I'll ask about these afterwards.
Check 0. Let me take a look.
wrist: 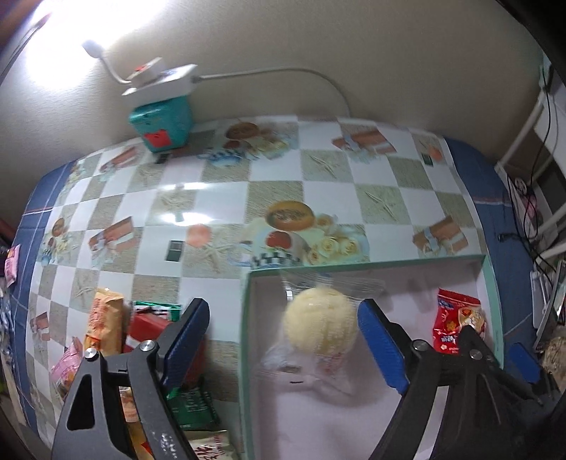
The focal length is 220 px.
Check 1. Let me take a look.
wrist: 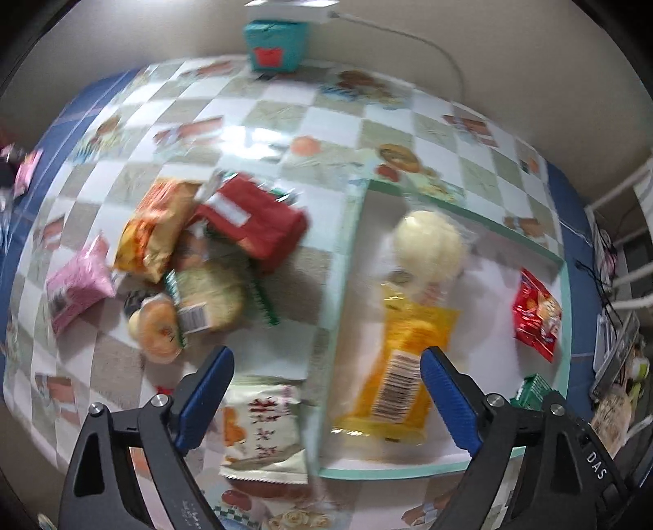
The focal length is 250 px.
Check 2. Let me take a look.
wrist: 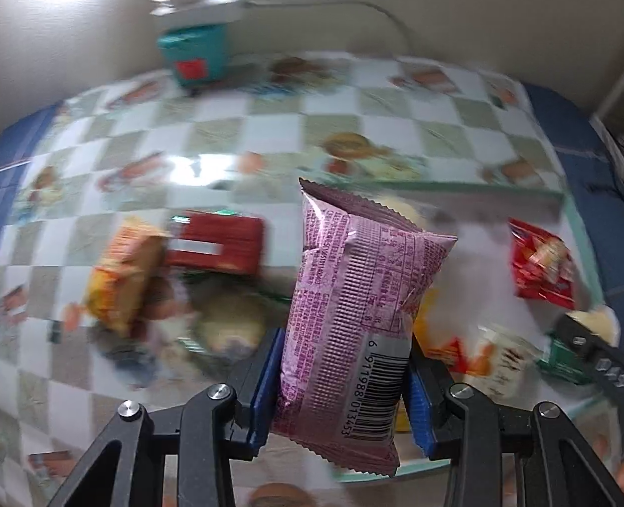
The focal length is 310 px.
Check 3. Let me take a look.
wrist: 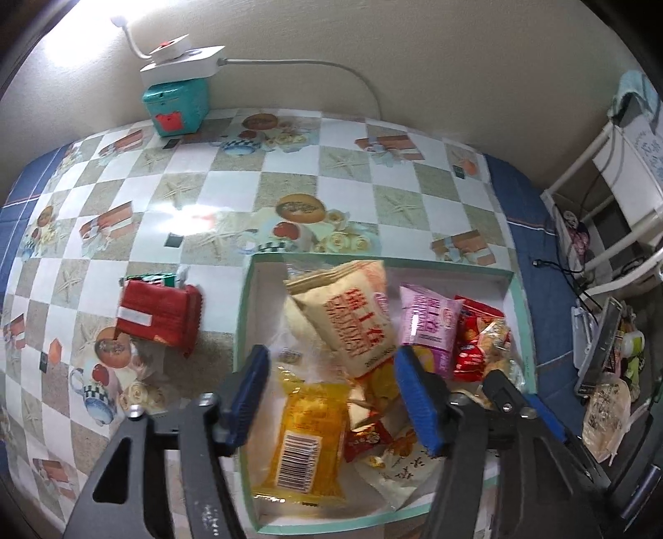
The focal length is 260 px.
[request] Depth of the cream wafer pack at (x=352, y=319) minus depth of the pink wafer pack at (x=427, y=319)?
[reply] Around -59 millimetres, I think.
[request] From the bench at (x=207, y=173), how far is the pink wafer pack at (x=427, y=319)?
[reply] Somewhere around 283 millimetres.
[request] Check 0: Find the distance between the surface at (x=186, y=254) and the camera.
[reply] 220 millimetres.
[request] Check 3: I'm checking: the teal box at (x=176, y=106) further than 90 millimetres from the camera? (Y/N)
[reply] Y
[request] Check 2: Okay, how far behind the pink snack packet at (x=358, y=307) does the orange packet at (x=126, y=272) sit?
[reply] That's about 129 millimetres.
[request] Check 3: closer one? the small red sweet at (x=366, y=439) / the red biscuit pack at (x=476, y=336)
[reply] That's the small red sweet.
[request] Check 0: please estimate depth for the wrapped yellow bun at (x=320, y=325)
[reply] That's 144 millimetres.
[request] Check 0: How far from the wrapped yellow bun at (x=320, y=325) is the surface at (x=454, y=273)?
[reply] ~192 millimetres
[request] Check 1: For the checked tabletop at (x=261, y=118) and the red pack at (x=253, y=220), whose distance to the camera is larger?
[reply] The checked tabletop is the more distant one.
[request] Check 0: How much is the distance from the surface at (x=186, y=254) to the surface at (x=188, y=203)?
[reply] I'd say 69 millimetres.
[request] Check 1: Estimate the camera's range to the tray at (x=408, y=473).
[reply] Approximately 140 millimetres.
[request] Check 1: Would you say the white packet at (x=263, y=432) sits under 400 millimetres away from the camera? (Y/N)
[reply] Y
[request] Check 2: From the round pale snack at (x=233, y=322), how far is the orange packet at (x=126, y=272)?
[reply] About 101 millimetres.
